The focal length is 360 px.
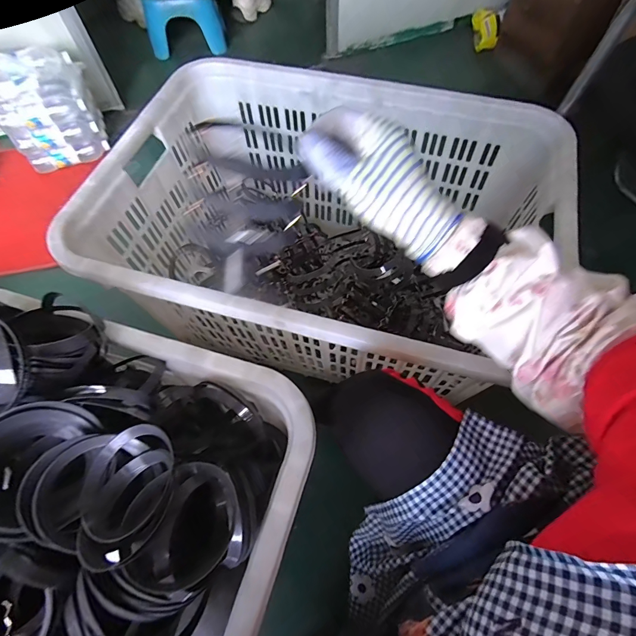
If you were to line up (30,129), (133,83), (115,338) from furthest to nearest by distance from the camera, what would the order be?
(133,83), (30,129), (115,338)

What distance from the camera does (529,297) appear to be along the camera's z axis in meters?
0.299

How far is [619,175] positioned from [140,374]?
140.6 cm

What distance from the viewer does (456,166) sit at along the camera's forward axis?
2.683 ft

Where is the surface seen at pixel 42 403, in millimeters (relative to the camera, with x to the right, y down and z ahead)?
(-290, 92, 383)

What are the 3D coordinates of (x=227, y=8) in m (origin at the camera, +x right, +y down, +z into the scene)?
(-0.378, -1.300, 1.605)

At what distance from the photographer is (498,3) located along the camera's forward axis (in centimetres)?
136.0

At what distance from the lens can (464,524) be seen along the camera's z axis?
0.345 m

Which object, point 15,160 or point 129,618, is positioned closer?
point 129,618

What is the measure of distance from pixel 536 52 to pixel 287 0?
1.258 m

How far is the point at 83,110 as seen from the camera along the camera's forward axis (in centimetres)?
116.3

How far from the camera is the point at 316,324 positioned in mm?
496

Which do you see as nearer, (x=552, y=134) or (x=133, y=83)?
(x=552, y=134)

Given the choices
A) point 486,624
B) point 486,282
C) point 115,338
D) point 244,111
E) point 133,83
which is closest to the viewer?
point 486,624

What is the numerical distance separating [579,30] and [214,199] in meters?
1.194

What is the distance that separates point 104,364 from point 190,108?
59.5 centimetres

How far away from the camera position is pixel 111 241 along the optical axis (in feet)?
2.271

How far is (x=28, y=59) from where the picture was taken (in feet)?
3.605

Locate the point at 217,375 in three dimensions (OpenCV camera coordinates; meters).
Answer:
(-0.133, 0.080, 0.479)

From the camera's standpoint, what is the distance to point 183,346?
484 mm

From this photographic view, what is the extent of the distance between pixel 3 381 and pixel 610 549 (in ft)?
1.753

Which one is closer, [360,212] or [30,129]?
[360,212]

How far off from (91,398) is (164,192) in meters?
0.561
